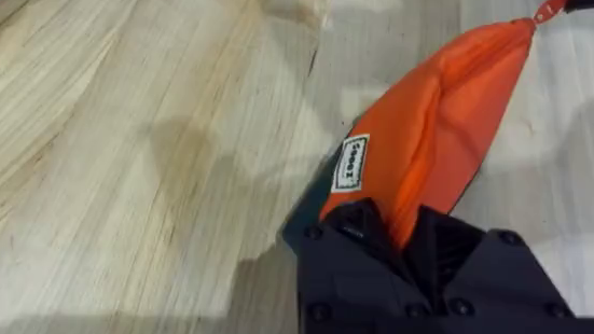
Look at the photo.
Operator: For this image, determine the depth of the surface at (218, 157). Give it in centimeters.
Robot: 25.5 cm
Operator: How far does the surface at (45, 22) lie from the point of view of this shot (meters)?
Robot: 0.259 m
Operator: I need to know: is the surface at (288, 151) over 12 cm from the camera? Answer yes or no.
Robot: yes
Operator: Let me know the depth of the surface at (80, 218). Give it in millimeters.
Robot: 214 mm
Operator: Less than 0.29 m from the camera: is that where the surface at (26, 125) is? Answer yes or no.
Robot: yes
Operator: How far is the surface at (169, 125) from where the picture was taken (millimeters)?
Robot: 254 mm
